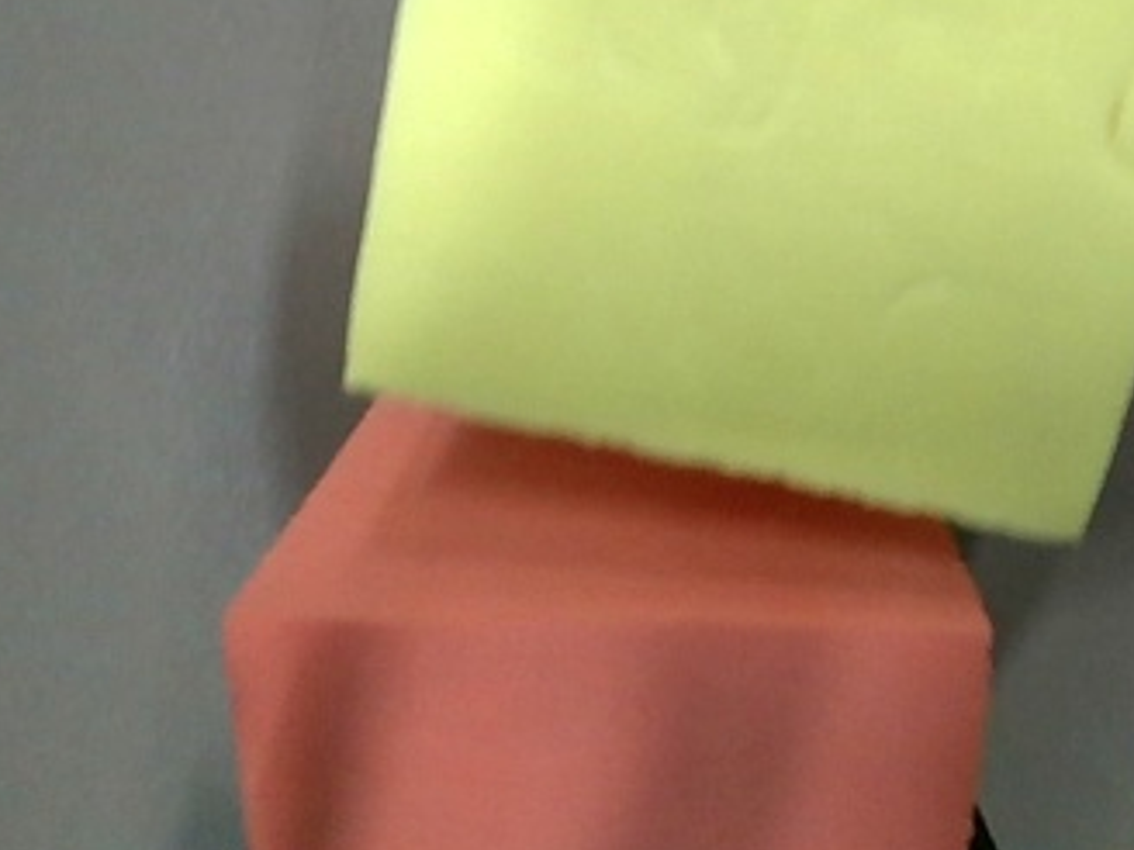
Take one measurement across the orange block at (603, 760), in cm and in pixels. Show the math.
True size ≈ 5.9 cm
Opposite edges: (243, 760), (976, 760)
Size in pixels = 976 - 243 = 733 px
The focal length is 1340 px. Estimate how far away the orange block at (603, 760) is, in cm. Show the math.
Depth = focal length · true size / size in pixels = 1340 · 5.9 / 733 = 10.8 cm
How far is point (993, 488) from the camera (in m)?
0.105
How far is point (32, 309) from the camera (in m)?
0.161
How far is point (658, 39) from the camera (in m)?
0.094
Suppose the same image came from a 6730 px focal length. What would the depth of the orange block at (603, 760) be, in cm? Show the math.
Depth = focal length · true size / size in pixels = 6730 · 5.9 / 733 = 54.2 cm
